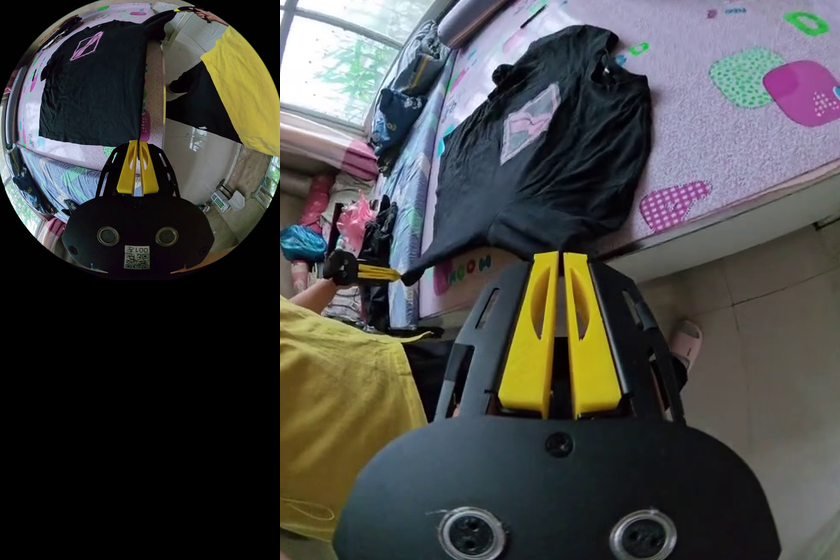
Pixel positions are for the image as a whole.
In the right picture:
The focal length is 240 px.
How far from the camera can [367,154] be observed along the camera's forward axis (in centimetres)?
162.2

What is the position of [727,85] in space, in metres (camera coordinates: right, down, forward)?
(0.240, -0.267, 0.218)

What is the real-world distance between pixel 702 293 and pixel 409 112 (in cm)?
168.5

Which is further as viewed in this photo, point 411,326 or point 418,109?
point 418,109

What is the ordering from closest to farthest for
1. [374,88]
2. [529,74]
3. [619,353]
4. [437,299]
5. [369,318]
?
[619,353] < [529,74] < [437,299] < [369,318] < [374,88]

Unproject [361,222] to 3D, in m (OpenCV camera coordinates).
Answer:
(-1.213, -0.323, 1.151)

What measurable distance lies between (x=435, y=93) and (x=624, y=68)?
117.4cm

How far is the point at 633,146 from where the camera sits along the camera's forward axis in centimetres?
30.5

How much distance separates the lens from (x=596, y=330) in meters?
0.080

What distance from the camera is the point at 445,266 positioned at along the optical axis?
2.036 feet

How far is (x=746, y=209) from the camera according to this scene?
0.737 feet

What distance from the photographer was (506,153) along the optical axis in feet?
1.647

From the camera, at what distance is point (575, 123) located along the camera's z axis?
374 mm

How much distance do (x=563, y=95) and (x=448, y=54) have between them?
4.376ft

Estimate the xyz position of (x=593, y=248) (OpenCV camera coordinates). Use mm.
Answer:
(47, -43, 336)

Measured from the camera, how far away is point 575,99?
1.243 feet

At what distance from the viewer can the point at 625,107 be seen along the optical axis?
311 millimetres

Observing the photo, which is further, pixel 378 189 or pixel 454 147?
pixel 378 189

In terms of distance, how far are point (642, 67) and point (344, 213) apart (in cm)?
173.7

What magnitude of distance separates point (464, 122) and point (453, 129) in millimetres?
131

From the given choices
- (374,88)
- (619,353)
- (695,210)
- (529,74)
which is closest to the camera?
(619,353)

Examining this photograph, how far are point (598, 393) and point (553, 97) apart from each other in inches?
21.59
